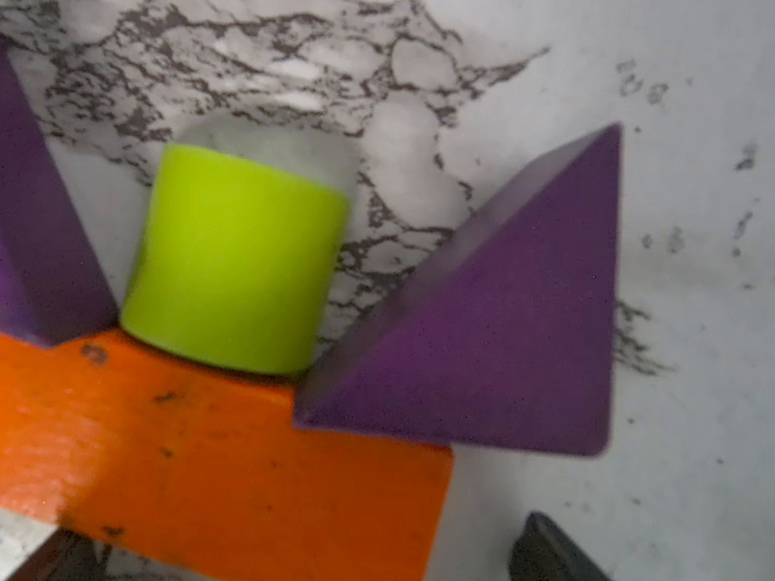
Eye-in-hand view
1. In photo terms, if a rope tied to the orange rectangular wooden bar is pulled leftwards, does the orange rectangular wooden bar move toward the centre or away from the centre?
away from the centre
2. If arms enter from the left and right edges of the photo and the nearer arm always does the grasp, should the left arm take the lime-green cylindrical stub?
yes
3. If detections are sorted by top-left-origin y in descending order, which comes first, the lime-green cylindrical stub or the orange rectangular wooden bar?
the orange rectangular wooden bar
